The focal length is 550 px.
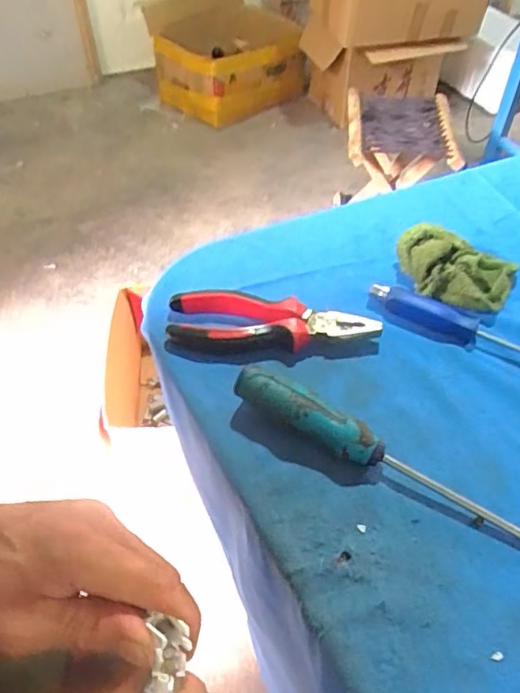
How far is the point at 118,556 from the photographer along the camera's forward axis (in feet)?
0.796

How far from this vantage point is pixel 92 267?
1522 millimetres

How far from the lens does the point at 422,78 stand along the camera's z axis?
1927mm

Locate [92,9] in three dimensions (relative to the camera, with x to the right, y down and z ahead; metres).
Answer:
(-0.545, -1.093, 2.146)

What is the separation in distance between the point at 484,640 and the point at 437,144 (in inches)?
51.59

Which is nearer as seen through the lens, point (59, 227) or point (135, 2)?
point (59, 227)

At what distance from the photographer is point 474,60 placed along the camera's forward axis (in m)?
2.010

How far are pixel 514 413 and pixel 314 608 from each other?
209 millimetres

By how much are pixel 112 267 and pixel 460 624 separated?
1354 mm

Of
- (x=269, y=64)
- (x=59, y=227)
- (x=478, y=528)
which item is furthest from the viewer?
(x=269, y=64)

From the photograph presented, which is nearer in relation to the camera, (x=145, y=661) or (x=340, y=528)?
(x=145, y=661)

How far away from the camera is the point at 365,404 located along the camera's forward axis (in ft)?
1.302

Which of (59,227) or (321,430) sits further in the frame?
(59,227)

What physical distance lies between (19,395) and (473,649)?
1.309 m

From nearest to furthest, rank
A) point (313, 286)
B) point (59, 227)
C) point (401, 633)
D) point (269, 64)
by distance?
point (401, 633) → point (313, 286) → point (59, 227) → point (269, 64)

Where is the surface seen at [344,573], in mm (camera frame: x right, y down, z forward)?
(50, 134, 300)

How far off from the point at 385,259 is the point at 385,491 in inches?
9.48

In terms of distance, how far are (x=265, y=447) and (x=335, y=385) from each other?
3.16 inches

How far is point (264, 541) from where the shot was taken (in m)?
0.322

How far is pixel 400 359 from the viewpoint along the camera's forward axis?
42.8 centimetres

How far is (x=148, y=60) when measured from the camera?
2210 millimetres

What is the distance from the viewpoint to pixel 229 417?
15.11 inches

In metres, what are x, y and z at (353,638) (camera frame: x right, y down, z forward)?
(0.051, 0.161, 0.274)
